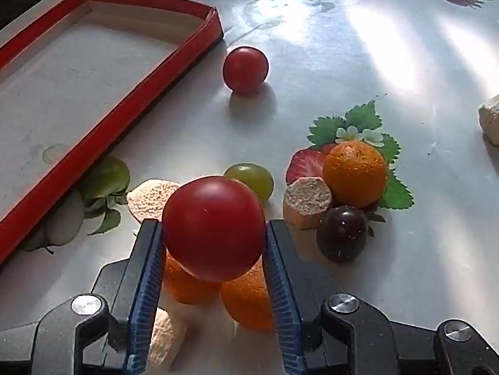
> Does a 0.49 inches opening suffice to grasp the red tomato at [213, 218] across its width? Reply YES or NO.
NO
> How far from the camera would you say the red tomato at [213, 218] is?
around 4.2 inches
